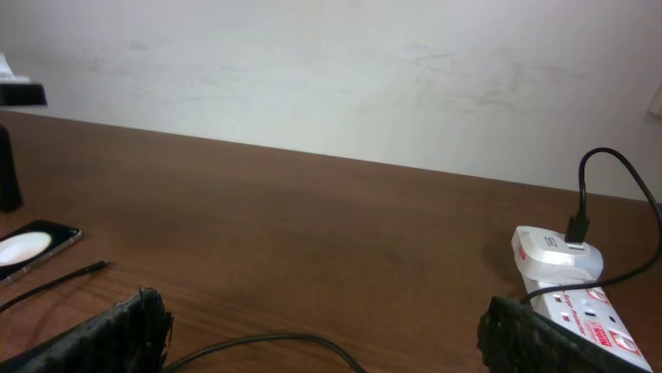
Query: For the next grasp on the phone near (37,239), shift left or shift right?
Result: left
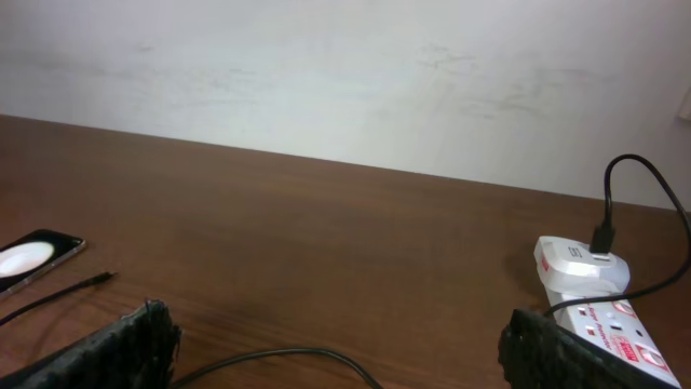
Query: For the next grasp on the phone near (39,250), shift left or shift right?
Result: left
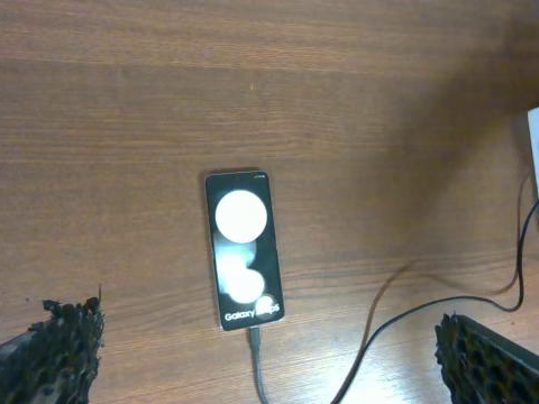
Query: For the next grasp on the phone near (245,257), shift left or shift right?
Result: left
